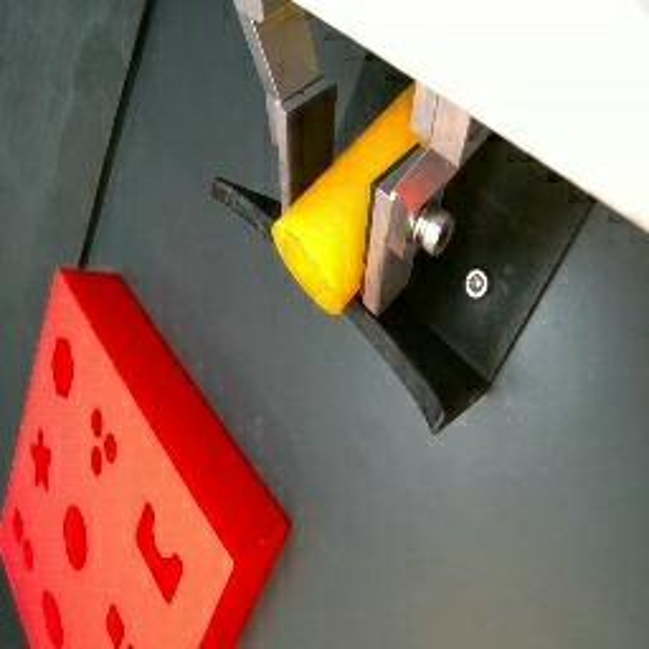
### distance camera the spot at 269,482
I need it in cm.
The spot at 269,482 sits about 25.3cm away.

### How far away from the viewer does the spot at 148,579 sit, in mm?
Around 241mm.

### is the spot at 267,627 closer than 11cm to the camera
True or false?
False

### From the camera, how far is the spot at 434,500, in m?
Looks like 0.194m.

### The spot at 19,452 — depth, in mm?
I'd say 345mm.

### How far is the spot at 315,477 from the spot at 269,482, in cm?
approx 3.6cm

